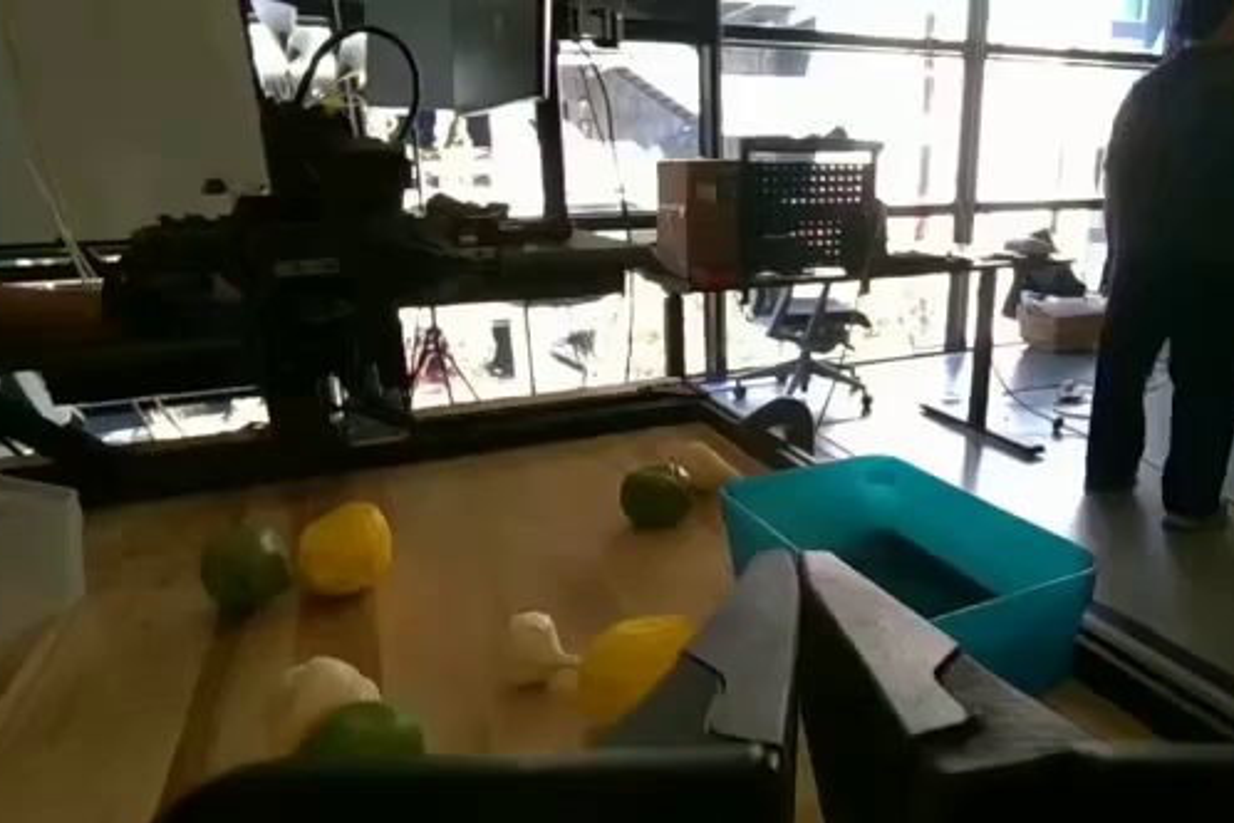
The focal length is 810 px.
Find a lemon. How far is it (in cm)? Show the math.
Position in the image: (345, 544)
Edge pixels: (344, 506), (344, 593)
Span in pixels = 593 - 506 = 87 px
Actual span ≈ 5.2 cm
Depth = focal length * actual span / span in pixels = 810 * 5.2 / 87 = 48.4 cm
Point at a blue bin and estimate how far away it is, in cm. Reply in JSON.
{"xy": [883, 506], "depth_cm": 52.3}
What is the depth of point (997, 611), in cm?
34.5
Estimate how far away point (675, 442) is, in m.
0.765
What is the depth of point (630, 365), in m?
3.418
